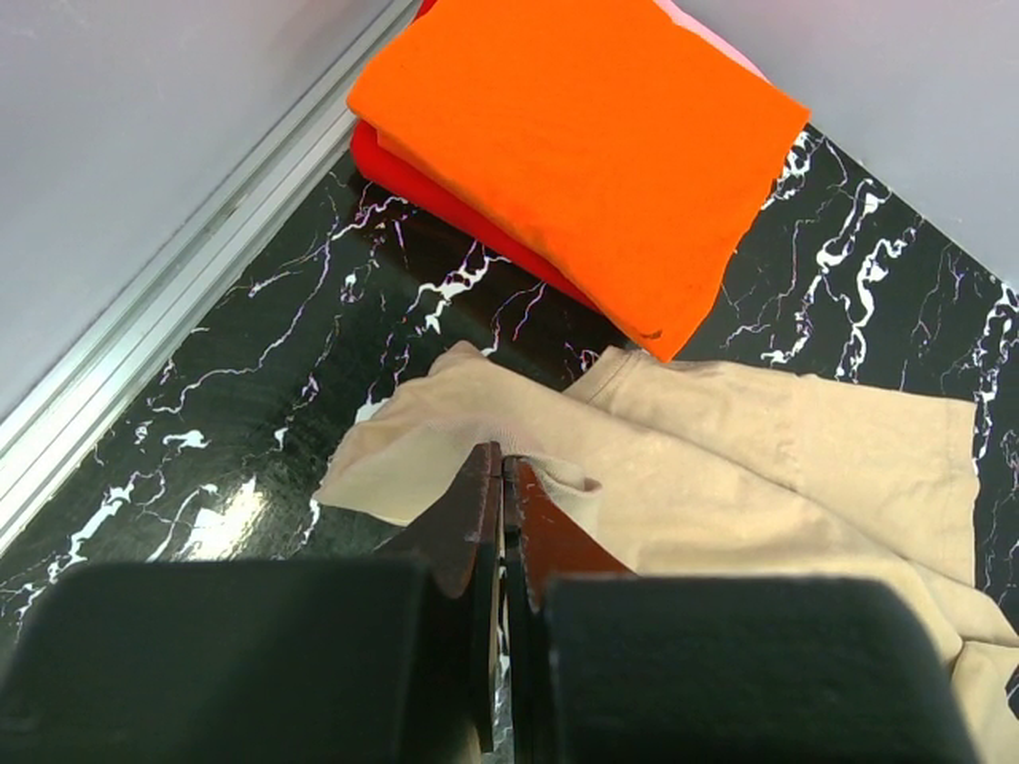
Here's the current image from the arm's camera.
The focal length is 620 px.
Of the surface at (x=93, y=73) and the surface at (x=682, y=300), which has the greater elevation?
the surface at (x=93, y=73)
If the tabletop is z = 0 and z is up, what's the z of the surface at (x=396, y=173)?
approx. 3.1 cm
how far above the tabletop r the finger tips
approx. 23.6 cm
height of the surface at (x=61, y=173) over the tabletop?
approx. 8.2 cm
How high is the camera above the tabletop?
approx. 38.1 cm
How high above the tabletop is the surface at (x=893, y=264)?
approx. 0.0 cm
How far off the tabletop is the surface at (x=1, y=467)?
approx. 0.0 cm
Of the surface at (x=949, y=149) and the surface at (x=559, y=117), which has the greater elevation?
the surface at (x=559, y=117)
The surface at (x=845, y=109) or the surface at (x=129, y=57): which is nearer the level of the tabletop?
the surface at (x=845, y=109)
